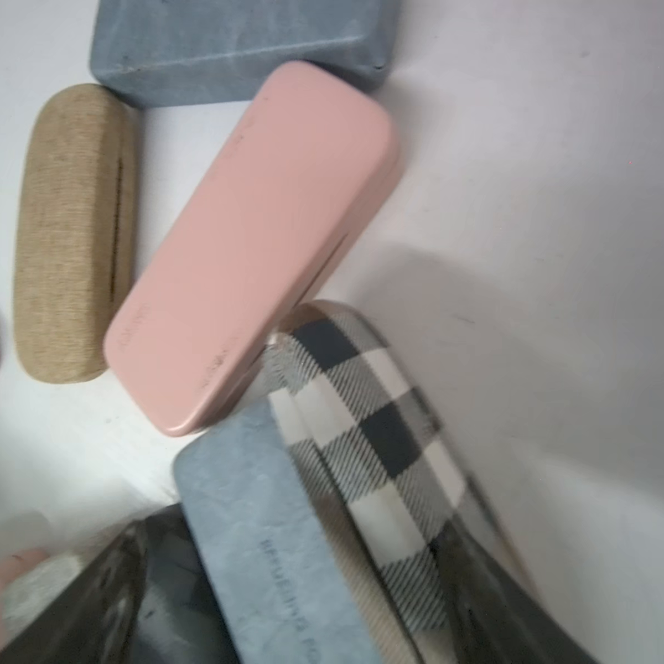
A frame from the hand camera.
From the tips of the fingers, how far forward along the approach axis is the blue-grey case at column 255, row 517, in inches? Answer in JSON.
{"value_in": 0.9}
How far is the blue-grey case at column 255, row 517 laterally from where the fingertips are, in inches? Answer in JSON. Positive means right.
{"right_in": -0.4}
